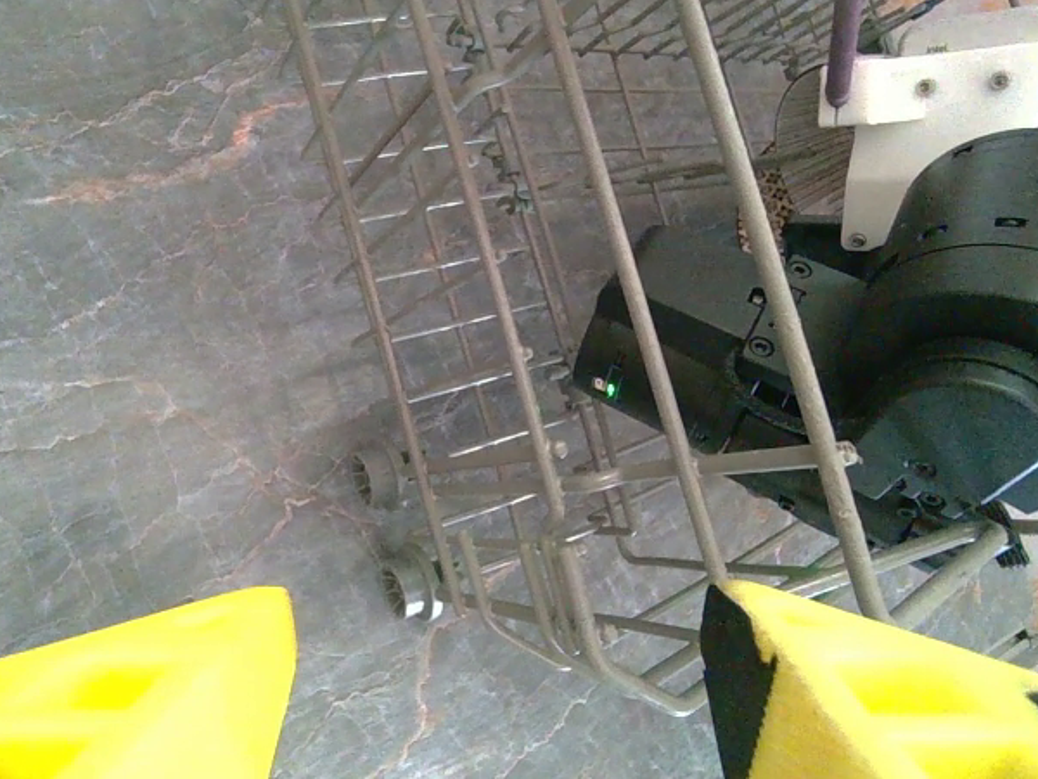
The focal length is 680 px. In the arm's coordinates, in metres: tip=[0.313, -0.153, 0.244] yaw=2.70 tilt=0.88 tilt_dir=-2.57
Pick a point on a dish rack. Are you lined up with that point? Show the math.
Dish rack: at (471, 411)
Spot straight below the gripper: (200, 571)
Gap right in the picture ≈ 0.129 m
Gap up in the picture ≈ 0.081 m
Picture right, in the arm's axes = (cos(yaw), sin(yaw)) = (cos(2.70), sin(2.70)) = (-0.904, 0.427)
Picture up, in the arm's axes = (-sin(yaw), cos(yaw)) = (-0.427, -0.904)
Move = gap right · picture right + gap up · picture up = 0.129 · (-0.904, 0.427) + 0.081 · (-0.427, -0.904) = (-0.151, -0.018) m
New position = tip + move = (0.313, -0.153) + (-0.151, -0.018) = (0.162, -0.171) m
Length of the move = √((-0.151)² + (-0.018)²) = 0.152 m
Lined up (within 0.02 m)? 0.152 ≥ 0.02, so no
